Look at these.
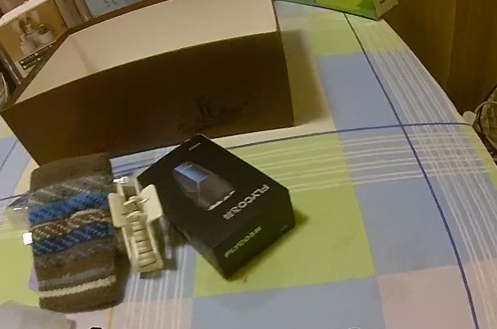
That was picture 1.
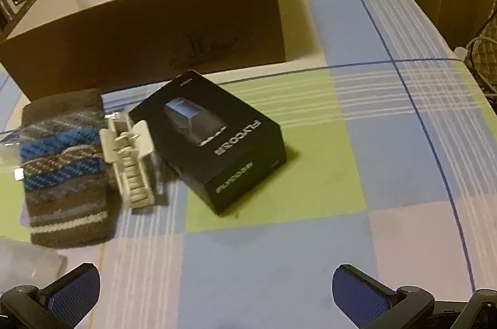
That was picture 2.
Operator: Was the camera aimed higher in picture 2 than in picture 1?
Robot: No.
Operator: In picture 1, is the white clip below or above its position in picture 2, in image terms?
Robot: Below.
